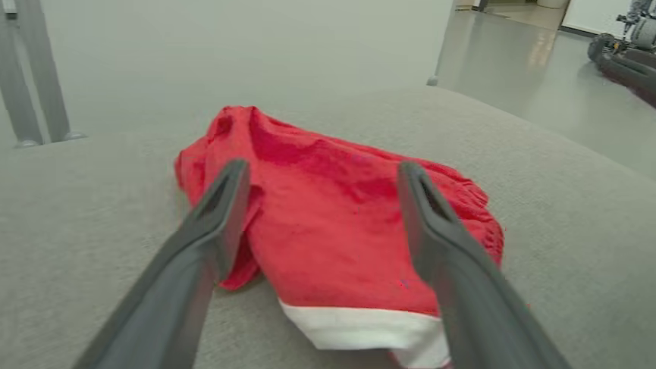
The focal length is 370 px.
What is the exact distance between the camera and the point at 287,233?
22.6 cm

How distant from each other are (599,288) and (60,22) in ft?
2.475

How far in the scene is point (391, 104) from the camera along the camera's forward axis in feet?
1.822

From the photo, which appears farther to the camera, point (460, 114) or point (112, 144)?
point (460, 114)

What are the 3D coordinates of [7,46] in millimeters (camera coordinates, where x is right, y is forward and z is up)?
(-487, 511, 208)

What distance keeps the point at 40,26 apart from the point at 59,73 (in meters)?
0.078

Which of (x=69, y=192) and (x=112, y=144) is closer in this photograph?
(x=69, y=192)

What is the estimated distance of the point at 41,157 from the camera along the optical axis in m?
0.339

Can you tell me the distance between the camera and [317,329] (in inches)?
7.46

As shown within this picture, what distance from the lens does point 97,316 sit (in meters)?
0.214

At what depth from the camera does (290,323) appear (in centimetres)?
23.1

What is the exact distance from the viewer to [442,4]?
3.310 feet

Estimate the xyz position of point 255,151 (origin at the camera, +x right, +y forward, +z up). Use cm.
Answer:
(-5.8, 29.5, 2.6)

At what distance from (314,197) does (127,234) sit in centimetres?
13.9

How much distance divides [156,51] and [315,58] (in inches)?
14.12

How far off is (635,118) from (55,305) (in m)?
2.380

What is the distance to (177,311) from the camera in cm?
6.7

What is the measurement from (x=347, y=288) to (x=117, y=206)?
0.672ft

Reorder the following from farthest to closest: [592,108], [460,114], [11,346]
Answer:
[592,108], [460,114], [11,346]

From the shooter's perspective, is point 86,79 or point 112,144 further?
point 86,79

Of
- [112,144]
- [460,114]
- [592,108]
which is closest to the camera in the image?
[112,144]

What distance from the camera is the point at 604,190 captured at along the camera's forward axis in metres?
0.426

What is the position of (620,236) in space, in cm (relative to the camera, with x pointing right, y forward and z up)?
(27.9, 36.4, -5.0)
